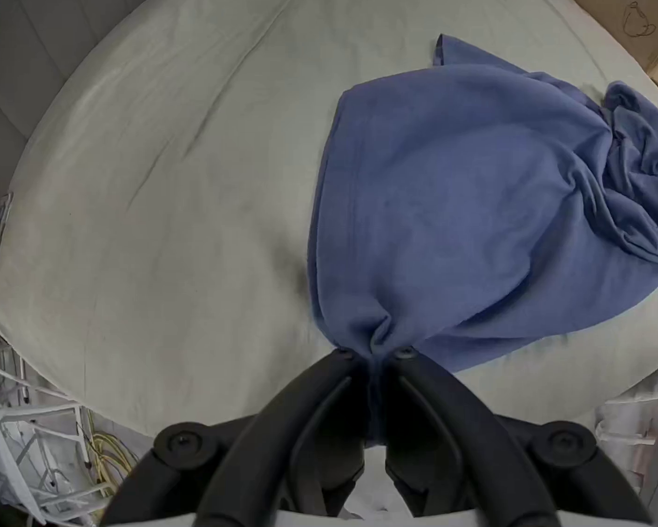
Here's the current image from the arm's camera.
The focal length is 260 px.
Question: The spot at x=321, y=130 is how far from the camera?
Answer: Somewhere near 0.162 m.

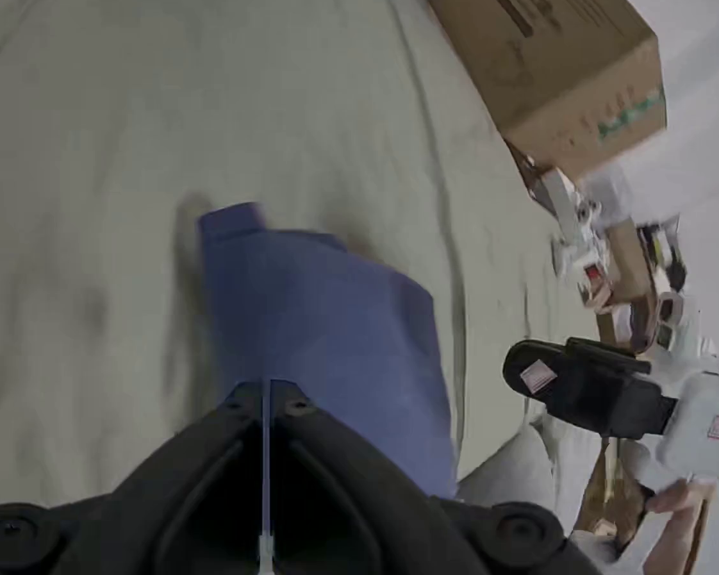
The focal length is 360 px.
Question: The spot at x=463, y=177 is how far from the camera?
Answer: Somewhere near 0.538 m.

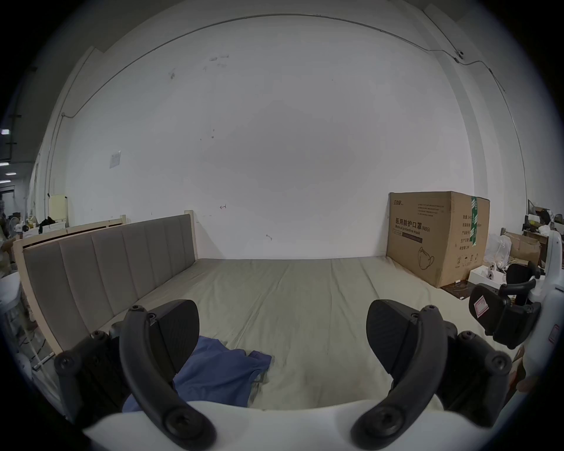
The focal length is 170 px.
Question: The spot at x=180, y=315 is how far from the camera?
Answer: Somewhere near 0.068 m.

